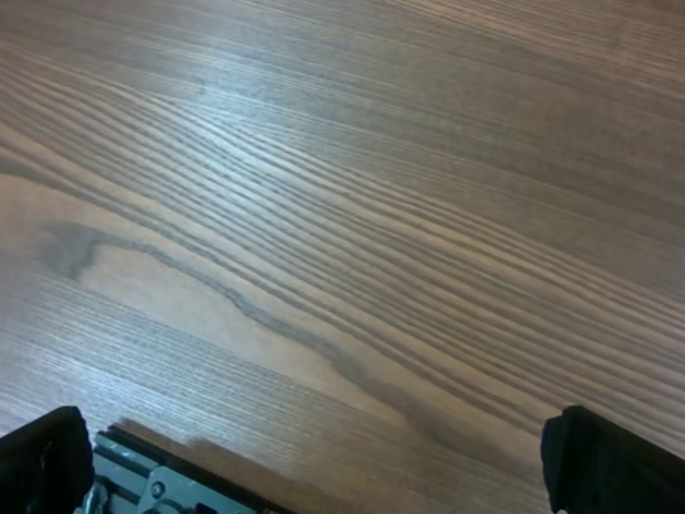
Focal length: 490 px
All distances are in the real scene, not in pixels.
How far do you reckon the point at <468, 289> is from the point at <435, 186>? 2.9 in
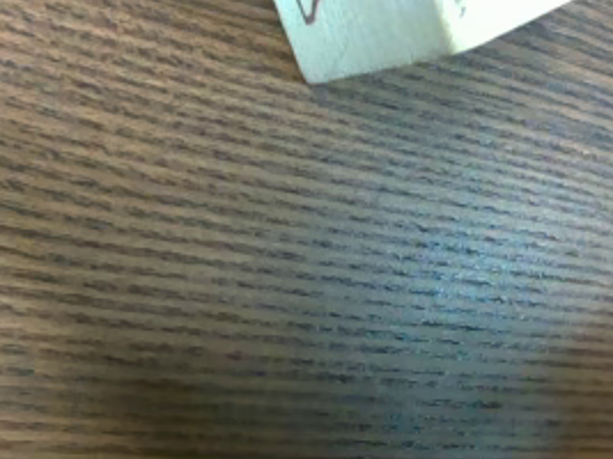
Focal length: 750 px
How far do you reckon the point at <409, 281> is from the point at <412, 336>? 0.3 in
